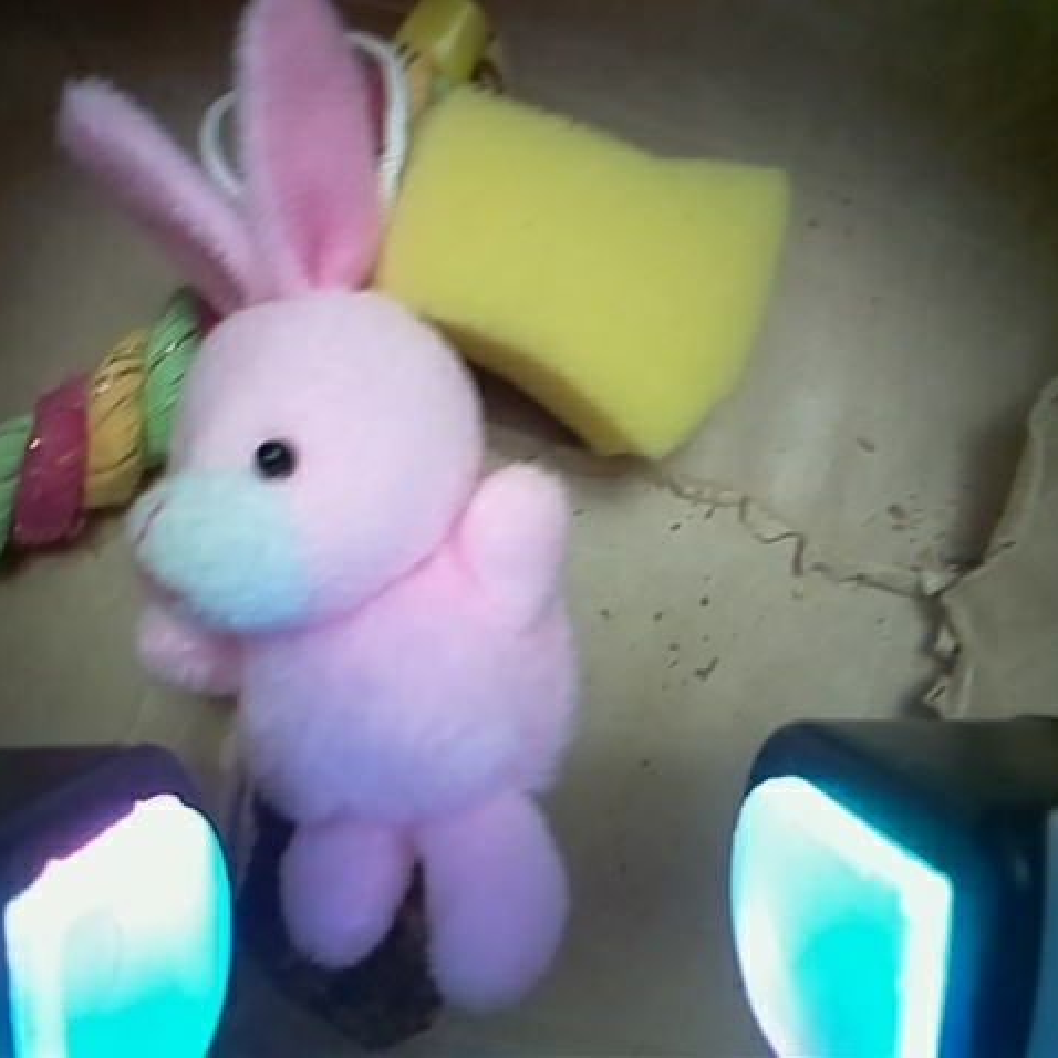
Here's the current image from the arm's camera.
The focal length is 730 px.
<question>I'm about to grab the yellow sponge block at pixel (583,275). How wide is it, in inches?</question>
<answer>My estimate is 1.3 inches.</answer>
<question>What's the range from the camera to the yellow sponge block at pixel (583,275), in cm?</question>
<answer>Somewhere near 8.9 centimeters.</answer>
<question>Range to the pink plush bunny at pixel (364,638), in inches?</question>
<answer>Depth: 3.1 inches.</answer>
